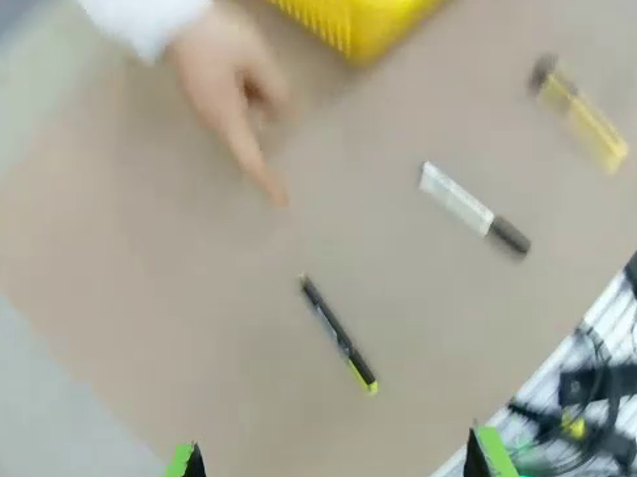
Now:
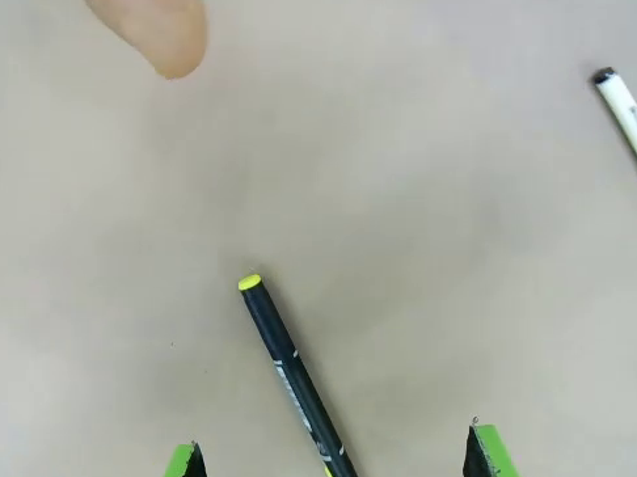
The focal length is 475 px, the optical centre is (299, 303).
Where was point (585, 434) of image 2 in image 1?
[476, 322]
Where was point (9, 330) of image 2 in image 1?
[188, 323]
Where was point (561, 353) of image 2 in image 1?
[442, 280]
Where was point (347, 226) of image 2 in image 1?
[334, 245]
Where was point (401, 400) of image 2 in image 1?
[375, 317]
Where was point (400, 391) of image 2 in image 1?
[373, 312]
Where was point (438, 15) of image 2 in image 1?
[350, 159]
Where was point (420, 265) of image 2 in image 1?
[365, 255]
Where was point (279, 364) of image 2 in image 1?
[318, 306]
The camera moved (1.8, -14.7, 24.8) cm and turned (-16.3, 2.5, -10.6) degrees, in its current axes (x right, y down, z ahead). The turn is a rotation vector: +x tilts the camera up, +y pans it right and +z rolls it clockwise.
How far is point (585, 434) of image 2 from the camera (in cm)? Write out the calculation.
In image 1: (476, 322)
Lens distortion: too large to triangulate
Depth ~ 20.5 cm
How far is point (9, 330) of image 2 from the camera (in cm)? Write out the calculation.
In image 1: (188, 323)
Lens distortion: too large to triangulate
Depth ~ 19.9 cm
